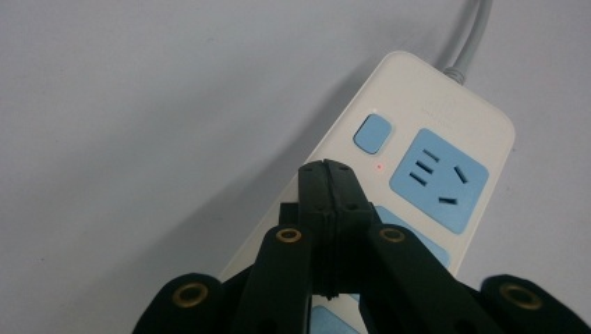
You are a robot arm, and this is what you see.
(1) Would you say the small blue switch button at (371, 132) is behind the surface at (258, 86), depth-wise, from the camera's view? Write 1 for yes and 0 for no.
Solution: 0
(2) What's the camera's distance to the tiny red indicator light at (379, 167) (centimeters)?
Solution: The camera is 12.1 centimeters from the tiny red indicator light at (379, 167).
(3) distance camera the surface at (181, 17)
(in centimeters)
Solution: 16.8 centimeters, roughly.
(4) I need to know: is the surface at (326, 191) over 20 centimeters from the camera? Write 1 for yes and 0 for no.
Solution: 0
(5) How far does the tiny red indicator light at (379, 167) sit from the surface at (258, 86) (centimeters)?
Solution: About 7.9 centimeters, straight-line.
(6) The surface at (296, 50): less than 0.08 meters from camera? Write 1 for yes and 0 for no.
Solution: 0
